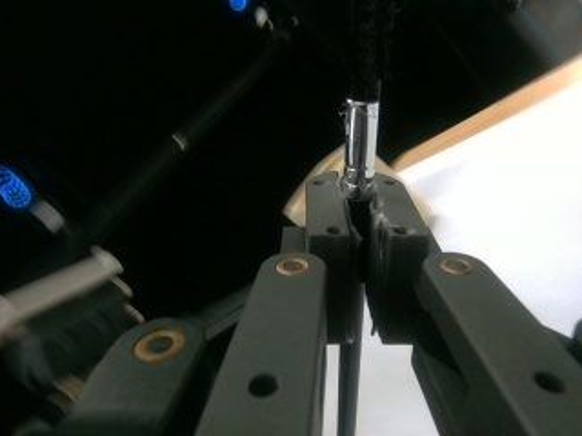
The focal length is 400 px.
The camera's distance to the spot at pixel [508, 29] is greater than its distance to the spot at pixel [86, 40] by 33.7 centimetres.
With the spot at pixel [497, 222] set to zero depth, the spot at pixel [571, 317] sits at -10.1 centimetres.
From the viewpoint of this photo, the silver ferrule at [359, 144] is 9.4 centimetres away.
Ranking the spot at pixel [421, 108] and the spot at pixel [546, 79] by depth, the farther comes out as the spot at pixel [421, 108].
